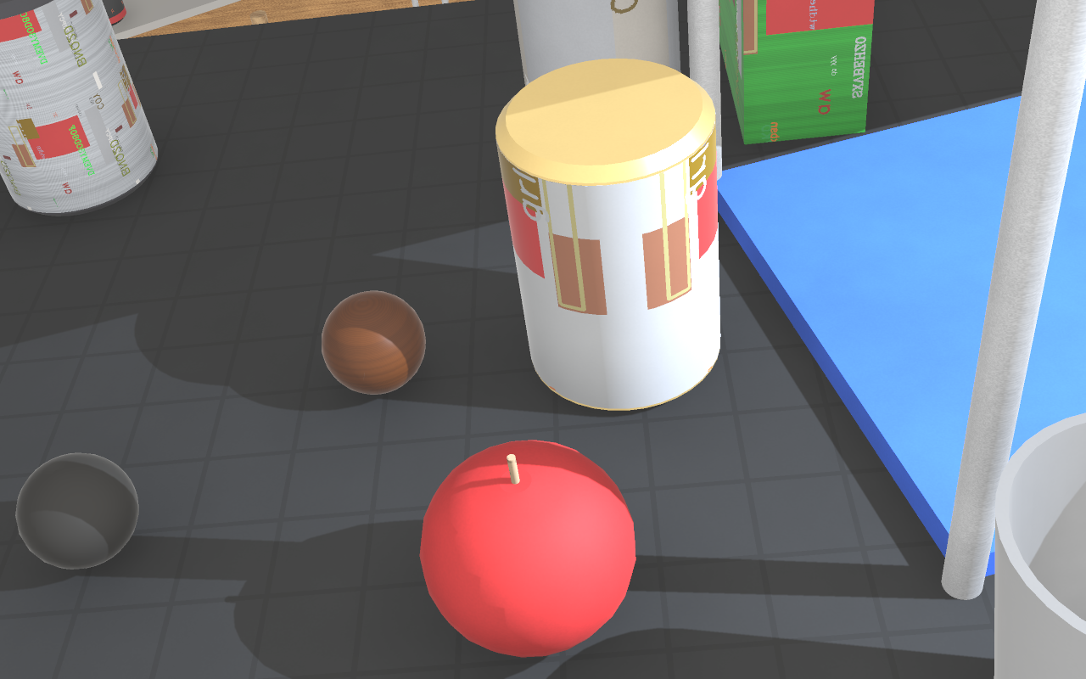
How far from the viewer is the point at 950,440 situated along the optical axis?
1.383 feet

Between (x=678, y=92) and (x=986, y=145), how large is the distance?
19.3cm

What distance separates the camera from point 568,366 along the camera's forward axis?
1.488ft

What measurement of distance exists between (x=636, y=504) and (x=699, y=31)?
0.19m

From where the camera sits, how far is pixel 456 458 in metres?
0.46

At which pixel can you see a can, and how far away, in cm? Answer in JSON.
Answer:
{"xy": [615, 229], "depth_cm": 40.4}

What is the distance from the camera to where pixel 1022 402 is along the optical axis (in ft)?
1.41

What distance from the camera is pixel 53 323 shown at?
54.4 cm

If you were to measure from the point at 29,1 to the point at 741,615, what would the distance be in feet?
1.29

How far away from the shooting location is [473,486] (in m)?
0.37

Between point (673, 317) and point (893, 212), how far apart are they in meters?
0.14

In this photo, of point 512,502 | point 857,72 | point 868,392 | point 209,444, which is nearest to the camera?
point 512,502

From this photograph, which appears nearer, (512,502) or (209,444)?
(512,502)

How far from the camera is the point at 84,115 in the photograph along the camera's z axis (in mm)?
574

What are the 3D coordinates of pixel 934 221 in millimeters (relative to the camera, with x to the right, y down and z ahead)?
(160, -48, 509)

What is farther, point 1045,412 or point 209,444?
point 209,444

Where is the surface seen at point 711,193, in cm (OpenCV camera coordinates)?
(5.7, -4.9, 42.2)

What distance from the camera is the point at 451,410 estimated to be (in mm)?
476
